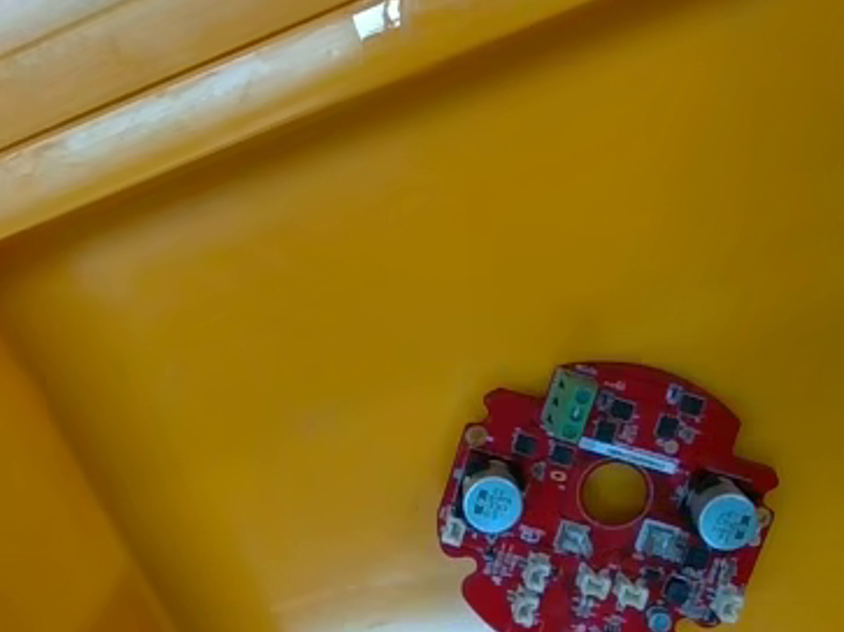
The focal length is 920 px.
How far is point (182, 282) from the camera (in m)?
0.250
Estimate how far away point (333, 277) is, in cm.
24.7
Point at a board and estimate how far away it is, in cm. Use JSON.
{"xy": [608, 516], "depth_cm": 26.0}
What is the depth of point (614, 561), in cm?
25.9
